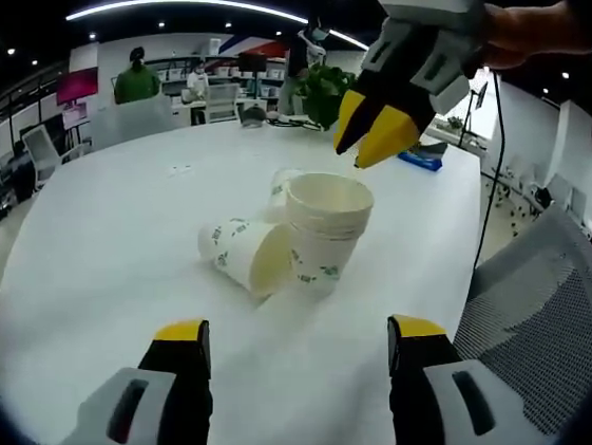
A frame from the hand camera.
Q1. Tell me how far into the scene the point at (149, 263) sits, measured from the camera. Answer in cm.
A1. 23.1

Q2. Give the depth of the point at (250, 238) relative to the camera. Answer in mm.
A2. 196

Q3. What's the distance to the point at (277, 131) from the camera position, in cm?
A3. 87.1

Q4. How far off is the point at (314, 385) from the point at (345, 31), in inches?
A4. 242.2

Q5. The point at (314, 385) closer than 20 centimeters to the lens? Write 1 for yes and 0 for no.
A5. 1

